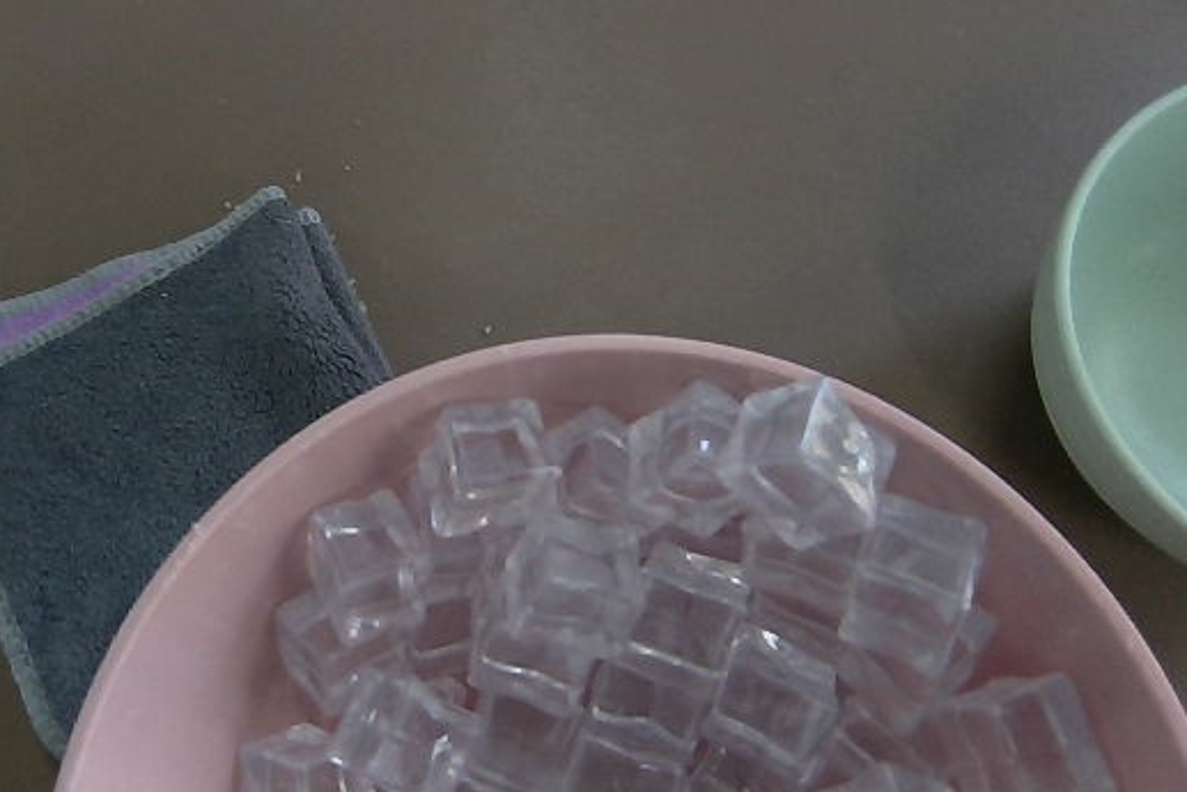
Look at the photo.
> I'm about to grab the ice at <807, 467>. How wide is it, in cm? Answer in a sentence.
The breadth of the ice at <807, 467> is about 3.4 centimeters.
